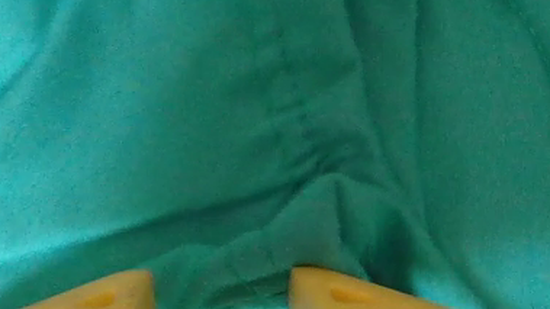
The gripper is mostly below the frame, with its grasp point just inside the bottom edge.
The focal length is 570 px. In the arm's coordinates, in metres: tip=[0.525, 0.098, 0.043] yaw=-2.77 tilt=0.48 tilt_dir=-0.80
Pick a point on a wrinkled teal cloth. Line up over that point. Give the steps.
Wrinkled teal cloth: at (260, 3)
Where the gripper would land: (229, 280)
Error right in the picture ≈ 0.005 m
Error up in the picture ≈ 0.049 m
Picture right, in the arm's axes = (cos(yaw), sin(yaw)) = (cos(-2.77), sin(-2.77)) = (-0.932, -0.363)
Picture up, in the arm's axes = (-sin(yaw), cos(yaw)) = (0.363, -0.932)
Move = error right · picture right + error up · picture up = 0.005 · (-0.932, -0.363) + 0.049 · (0.363, -0.932) = (0.013, -0.047) m
New position = tip + move = (0.525, 0.098) + (0.013, -0.047) = (0.538, 0.051) m
Length of the move = √(0.013² + (-0.047)²) = 0.049 m
Lined up before the move (within 0.02 m)? 0.049 ≥ 0.02, so no
